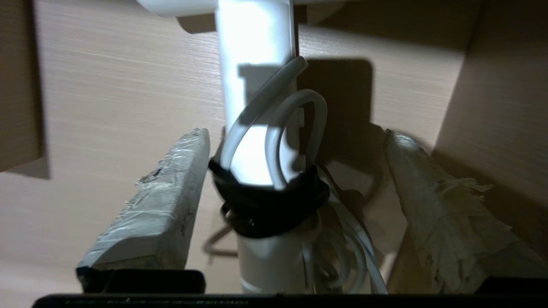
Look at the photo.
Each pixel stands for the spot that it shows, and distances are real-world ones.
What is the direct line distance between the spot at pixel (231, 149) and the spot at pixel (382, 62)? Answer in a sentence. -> I get 9.2 centimetres.
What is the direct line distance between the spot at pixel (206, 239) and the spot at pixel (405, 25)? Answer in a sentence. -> I get 16.2 centimetres.
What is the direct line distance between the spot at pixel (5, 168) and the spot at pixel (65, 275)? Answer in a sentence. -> I get 8.4 centimetres.
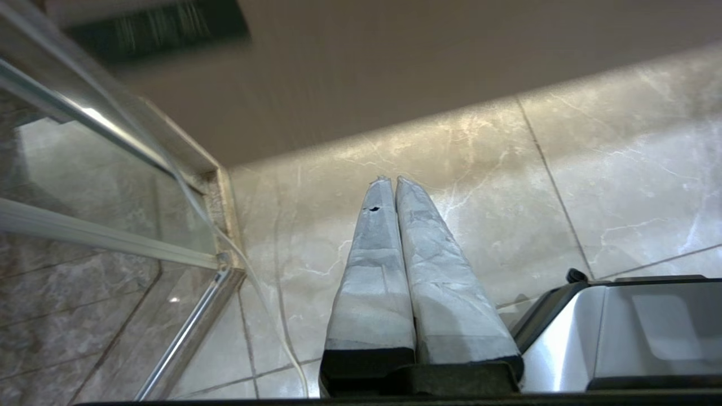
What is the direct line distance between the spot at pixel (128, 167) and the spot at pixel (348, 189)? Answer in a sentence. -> I get 35.0 centimetres.
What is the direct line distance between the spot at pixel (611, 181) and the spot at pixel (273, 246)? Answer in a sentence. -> I get 61.5 centimetres.
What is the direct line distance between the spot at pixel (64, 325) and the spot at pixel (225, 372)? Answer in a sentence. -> I get 26.3 centimetres.
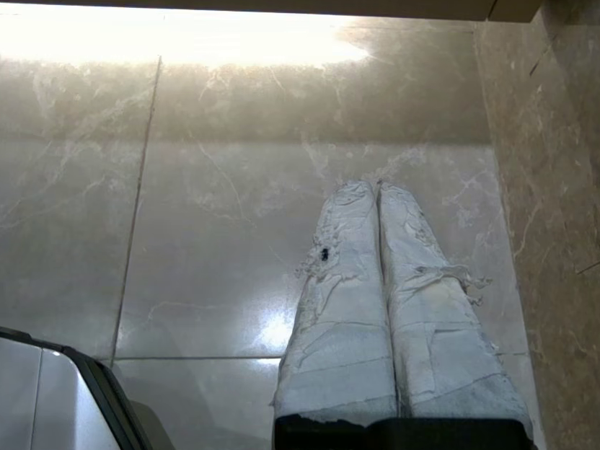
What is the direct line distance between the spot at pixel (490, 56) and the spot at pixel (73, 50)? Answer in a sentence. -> I get 71.4 centimetres.
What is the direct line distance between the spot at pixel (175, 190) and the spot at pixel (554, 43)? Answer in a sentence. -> I get 56.1 centimetres.
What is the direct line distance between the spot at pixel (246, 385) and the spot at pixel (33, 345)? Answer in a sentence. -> I get 28.3 centimetres.
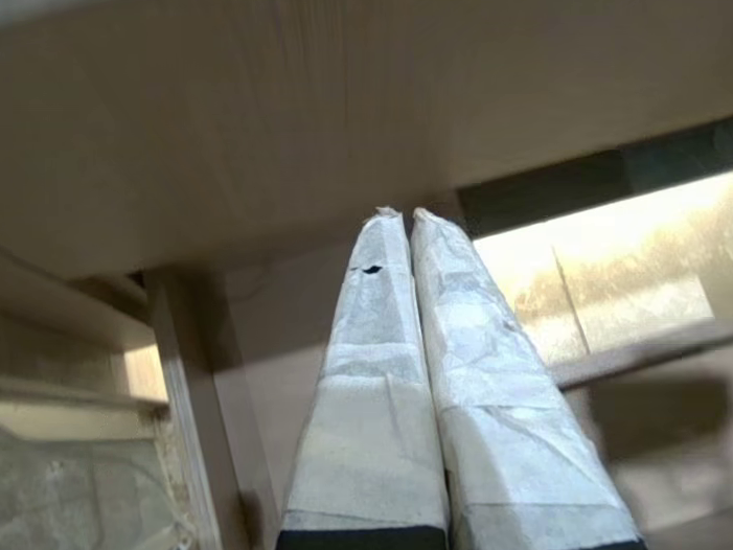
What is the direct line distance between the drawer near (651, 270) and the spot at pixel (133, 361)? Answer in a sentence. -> I get 54.1 centimetres.
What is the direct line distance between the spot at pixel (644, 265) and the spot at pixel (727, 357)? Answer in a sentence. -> I get 11.8 centimetres.
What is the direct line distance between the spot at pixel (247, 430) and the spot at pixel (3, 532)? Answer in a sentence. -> I get 41.5 centimetres.
